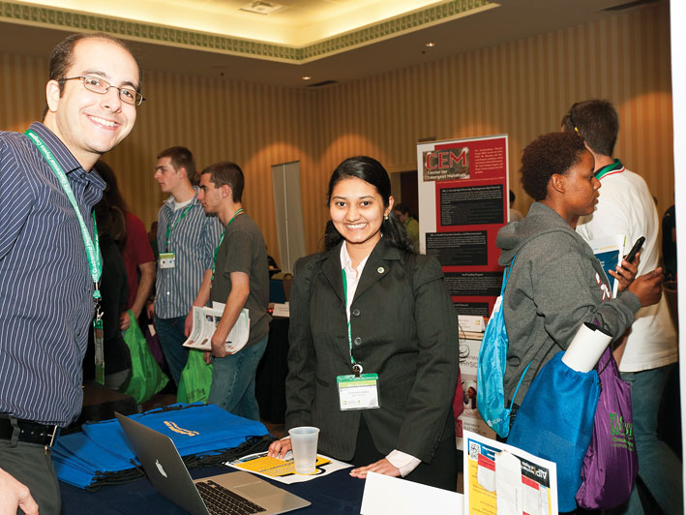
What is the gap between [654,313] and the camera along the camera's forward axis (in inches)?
103

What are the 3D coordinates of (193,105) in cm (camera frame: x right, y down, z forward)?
(-219, -224, 991)

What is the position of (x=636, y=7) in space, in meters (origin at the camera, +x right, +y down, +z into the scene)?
(3.16, -2.69, 7.27)

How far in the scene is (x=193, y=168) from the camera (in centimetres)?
417

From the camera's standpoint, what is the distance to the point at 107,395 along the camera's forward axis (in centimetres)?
267

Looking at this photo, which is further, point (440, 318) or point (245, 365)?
point (245, 365)

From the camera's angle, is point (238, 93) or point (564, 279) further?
point (238, 93)

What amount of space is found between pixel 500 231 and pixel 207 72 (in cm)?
812

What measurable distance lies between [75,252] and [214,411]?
0.98 m

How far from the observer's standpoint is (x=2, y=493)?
39.5 inches

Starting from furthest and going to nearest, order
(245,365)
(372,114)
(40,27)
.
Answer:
(372,114), (40,27), (245,365)

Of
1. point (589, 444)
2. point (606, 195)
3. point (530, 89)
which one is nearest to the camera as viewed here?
point (589, 444)

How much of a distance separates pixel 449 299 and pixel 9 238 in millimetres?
1268

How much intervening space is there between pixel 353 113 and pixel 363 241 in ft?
29.3

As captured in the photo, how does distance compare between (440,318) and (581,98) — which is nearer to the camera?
(440,318)

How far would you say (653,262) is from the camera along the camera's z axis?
271cm

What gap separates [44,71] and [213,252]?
584 cm

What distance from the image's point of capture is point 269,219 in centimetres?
1089

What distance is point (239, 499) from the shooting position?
151 cm

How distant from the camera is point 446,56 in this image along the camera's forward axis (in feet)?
30.3

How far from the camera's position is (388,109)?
10167 mm

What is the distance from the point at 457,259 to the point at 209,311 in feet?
4.71

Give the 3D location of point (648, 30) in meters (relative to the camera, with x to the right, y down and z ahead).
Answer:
(3.35, -2.49, 7.40)
